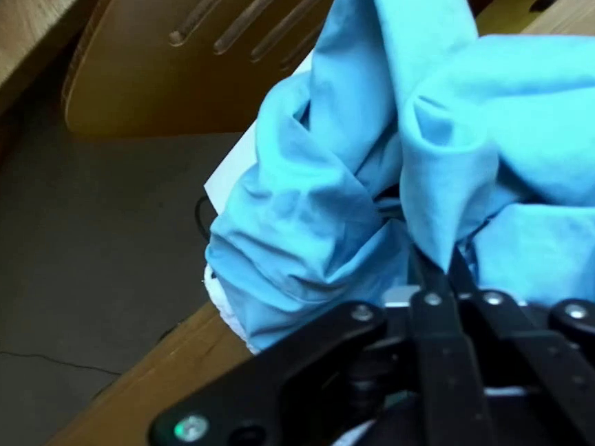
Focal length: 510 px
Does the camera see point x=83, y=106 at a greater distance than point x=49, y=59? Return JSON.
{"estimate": false}
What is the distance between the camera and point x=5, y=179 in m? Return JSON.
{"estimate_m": 1.59}
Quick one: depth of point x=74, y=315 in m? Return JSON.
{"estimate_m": 1.64}
